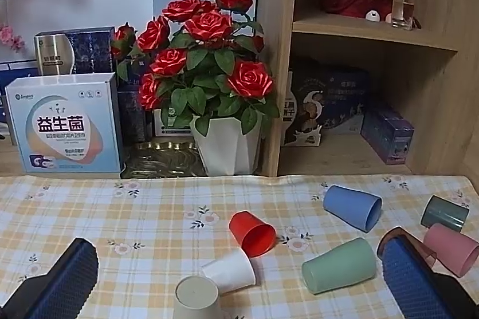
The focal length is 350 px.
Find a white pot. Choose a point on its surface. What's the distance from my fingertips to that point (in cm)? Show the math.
Where the fingertips would meet: pixel (237, 229), depth: about 13.1 cm
White pot: pixel (228, 151), depth: about 72.2 cm
Ahead = object depth - fingertip depth = 72.2 - 13.1 = 59.1 cm
Right of the fingertips: about -1.8 cm
Down from the fingertips: about -0.7 cm
Total distance = sqrt(ahead^2 + right^2 + down^2) = sqrt(59.1^2 + (-1.8)^2 + (-0.7)^2) = 59.1 cm
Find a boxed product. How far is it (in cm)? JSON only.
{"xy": [63, 117], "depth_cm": 72.4}
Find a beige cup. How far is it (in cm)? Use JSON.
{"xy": [197, 308], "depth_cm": 35.5}
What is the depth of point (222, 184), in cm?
73.1
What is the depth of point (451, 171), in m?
0.803
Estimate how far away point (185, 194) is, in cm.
70.3
